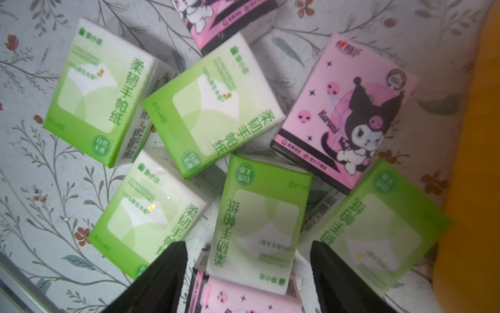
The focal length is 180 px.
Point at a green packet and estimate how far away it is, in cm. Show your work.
Pixel: (260, 216)
Opposite edges: (244, 284), (273, 161)
Size in pixels = √((273 - 244)² + (284 - 161)²) = 126 px
Real size ≈ 7.4 cm
Depth = focal length · real size / size in pixels = 180 · 7.4 / 126 = 10.6 cm
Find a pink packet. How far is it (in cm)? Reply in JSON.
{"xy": [238, 301], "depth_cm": 11.1}
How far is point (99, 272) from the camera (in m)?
0.15
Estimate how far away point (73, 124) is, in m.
0.11
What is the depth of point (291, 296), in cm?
11.3
